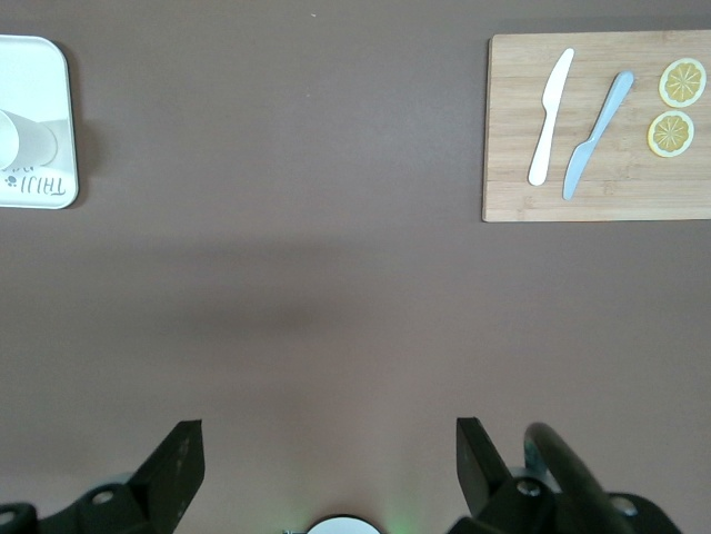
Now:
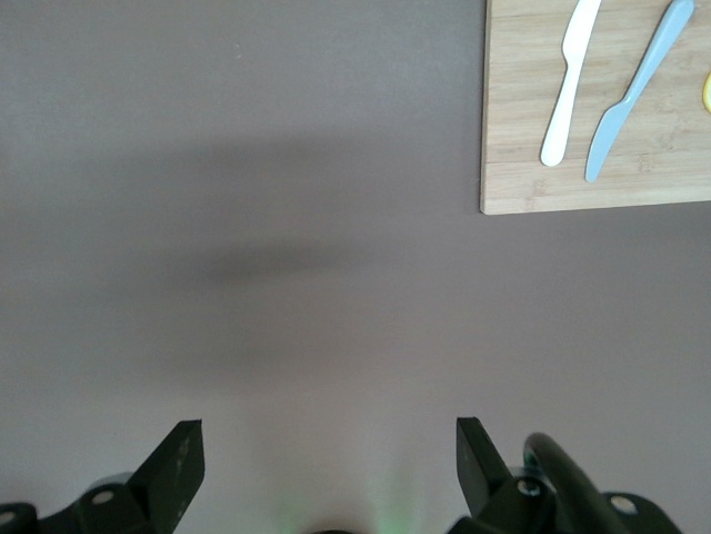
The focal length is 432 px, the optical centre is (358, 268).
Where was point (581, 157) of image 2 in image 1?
[559, 180]
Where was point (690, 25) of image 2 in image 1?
[632, 90]
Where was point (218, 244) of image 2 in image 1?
[276, 234]
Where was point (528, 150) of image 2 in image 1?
[519, 173]
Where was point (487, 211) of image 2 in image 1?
[487, 219]
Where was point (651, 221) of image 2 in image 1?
[617, 235]
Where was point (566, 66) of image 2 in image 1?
[545, 113]
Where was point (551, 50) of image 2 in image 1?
[534, 102]
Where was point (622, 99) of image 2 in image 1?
[588, 139]
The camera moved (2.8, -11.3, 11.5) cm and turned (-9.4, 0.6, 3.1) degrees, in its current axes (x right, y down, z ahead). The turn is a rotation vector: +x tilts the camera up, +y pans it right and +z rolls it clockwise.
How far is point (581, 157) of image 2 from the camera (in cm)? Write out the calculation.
In image 1: (559, 180)
Lens distortion: small
With the camera's turn undone = (559, 180) rotated by (9.4, -0.6, -3.1) degrees = (556, 92)
Disparity in y = 92 - 157 = -65 px
Pixels from centre = 92 - 268 = -176 px
Depth = (focal length * move down - pixels from centre * move ahead) / disparity = (432 * (-11.3) - (-176) * 11.5) / (-65) = (-4881.6 - (-2024)) / (-65) = -2857.6 / (-65) = 44.0 cm
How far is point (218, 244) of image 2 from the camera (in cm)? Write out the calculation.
In image 1: (276, 234)
Lens distortion: small
With the camera's turn undone = (276, 234) rotated by (9.4, -0.6, -3.1) degrees = (265, 166)
Disparity in y = 166 - 244 = -78 px
Pixels from centre = 166 - 268 = -102 px
Depth = (focal length * move down - pixels from centre * move ahead) / disparity = (432 * (-11.3) - (-102) * 11.5) / (-78) = (-4881.6 - (-1173)) / (-78) = -3708.6 / (-78) = 47.5 cm
